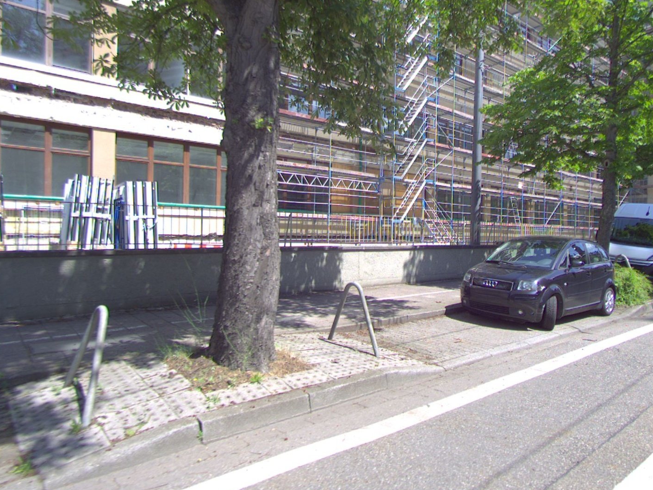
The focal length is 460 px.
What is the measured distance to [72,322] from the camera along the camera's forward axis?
22.6 ft

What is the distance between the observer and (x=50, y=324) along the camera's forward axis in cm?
668

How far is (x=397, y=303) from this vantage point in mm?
8806

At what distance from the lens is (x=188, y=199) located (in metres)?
24.5

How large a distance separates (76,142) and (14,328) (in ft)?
46.0

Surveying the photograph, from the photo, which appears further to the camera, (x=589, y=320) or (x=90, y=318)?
(x=589, y=320)

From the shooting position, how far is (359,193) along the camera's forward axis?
23033mm

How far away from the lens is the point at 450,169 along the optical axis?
1084 inches

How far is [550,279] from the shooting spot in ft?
24.5

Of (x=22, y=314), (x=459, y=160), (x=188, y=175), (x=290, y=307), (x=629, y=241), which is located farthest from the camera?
(x=459, y=160)

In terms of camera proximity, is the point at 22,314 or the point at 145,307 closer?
the point at 22,314

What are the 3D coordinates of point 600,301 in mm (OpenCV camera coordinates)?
(5376, 1068, 8792)

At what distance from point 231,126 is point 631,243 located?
1203 cm

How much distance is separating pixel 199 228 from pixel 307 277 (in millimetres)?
9212

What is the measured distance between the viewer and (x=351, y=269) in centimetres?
1097

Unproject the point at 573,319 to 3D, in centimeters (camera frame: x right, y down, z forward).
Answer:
(462, 133, 841)

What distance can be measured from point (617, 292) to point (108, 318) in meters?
9.39

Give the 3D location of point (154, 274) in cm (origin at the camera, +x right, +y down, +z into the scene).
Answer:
(-299, 50, 816)

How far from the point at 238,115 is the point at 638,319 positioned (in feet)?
27.7

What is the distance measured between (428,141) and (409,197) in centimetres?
343

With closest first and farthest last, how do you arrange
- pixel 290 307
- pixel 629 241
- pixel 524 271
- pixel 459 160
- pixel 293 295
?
pixel 524 271 < pixel 290 307 < pixel 293 295 < pixel 629 241 < pixel 459 160

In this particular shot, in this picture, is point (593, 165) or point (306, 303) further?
point (593, 165)

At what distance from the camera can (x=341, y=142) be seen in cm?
2230
